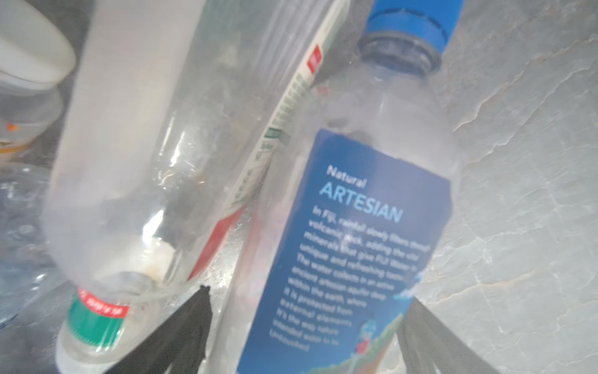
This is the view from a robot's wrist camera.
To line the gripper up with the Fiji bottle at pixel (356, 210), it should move 1.6 cm right and 5.4 cm up.
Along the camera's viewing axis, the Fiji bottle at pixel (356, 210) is 5.8 cm out.
